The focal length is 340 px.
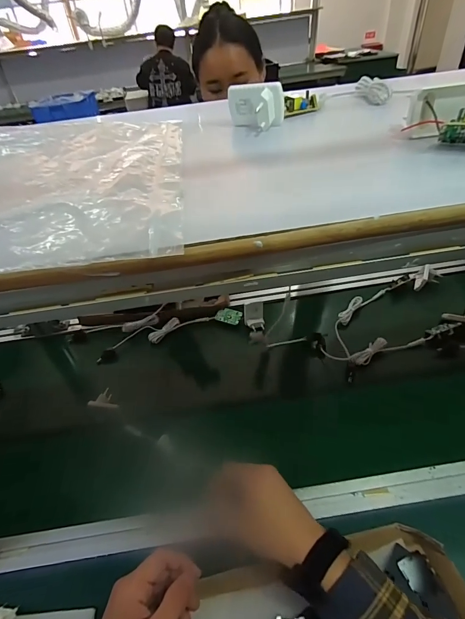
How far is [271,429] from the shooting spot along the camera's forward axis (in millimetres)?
755

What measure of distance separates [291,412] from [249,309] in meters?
0.262

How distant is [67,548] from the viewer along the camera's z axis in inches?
17.97

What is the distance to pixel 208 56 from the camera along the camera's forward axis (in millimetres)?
769

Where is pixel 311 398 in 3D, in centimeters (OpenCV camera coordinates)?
(17.8, 20.1, 75.9)

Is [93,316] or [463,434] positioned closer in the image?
[463,434]

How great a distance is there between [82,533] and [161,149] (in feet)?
1.703

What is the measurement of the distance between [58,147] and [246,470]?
429 millimetres

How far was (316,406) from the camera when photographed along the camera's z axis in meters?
0.754

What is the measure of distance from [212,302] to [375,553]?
21.75 inches

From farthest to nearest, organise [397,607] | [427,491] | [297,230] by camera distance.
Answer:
[427,491] → [397,607] → [297,230]

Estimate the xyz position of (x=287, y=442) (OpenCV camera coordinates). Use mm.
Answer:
(121, 297, 746)

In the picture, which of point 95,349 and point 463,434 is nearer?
point 463,434

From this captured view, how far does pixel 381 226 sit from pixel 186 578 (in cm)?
37.7

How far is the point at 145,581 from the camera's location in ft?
1.069

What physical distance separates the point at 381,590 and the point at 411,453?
39.1 cm

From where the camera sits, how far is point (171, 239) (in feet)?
0.690

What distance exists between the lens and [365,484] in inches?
18.30

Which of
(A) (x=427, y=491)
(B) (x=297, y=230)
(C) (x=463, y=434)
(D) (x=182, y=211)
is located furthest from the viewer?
(C) (x=463, y=434)

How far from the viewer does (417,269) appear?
74.5cm

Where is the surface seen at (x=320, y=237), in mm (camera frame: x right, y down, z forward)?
(55, -44, 211)

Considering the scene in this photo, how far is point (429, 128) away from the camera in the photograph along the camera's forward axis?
0.299 metres

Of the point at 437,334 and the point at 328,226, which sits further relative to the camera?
the point at 437,334
